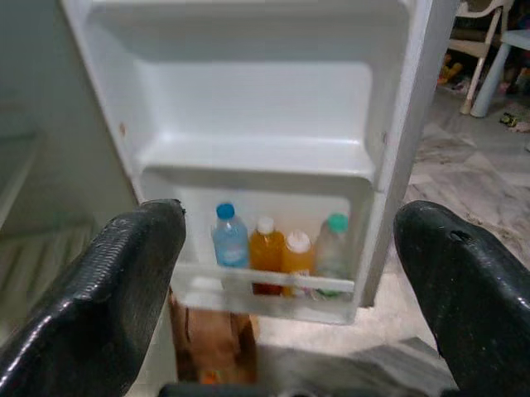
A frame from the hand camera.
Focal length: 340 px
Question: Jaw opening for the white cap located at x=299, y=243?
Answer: roughly 3.8 cm

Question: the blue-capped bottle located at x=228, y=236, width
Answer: roughly 5.8 cm

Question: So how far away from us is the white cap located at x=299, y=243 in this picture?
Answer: roughly 55.2 cm

